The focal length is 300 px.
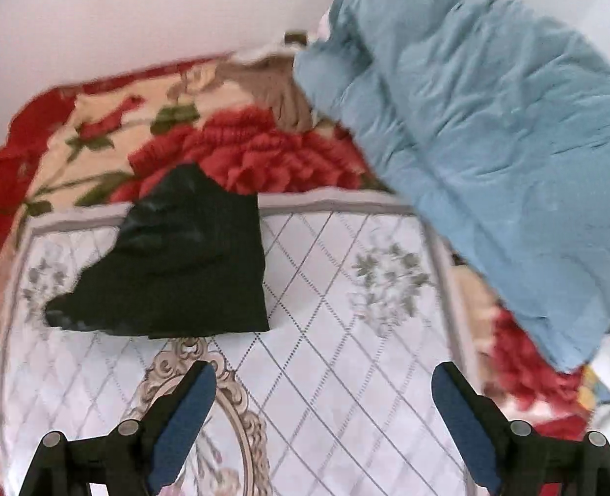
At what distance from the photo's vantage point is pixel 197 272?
0.359 metres

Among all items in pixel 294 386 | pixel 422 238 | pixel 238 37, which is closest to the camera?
pixel 294 386

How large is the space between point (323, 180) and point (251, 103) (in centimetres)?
28.2

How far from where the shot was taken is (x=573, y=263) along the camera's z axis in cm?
36.8

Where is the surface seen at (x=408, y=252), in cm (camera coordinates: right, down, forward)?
(16.7, 0.6, 46.9)

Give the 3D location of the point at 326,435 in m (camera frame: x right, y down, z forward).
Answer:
(0.024, 0.231, 0.320)

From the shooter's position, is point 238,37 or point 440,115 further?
point 238,37

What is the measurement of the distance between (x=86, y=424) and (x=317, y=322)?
37.1 centimetres

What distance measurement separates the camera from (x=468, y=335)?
0.402 meters

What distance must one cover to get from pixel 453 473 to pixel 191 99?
0.886 meters

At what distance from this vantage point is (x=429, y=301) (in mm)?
430

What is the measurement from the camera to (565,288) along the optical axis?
36.7cm

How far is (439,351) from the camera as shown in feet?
1.277

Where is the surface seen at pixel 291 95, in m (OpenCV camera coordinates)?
(-0.034, -0.331, 0.591)

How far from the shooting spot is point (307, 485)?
28.3 centimetres

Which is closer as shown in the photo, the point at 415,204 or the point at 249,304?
the point at 249,304

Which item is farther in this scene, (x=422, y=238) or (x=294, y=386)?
(x=422, y=238)

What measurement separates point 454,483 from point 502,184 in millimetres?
470

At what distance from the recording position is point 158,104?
607 millimetres

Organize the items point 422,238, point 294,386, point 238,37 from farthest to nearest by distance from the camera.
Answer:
point 238,37 → point 422,238 → point 294,386

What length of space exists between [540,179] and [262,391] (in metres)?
0.558

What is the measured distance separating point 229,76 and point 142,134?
26.8 centimetres

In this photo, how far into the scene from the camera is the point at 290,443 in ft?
1.020
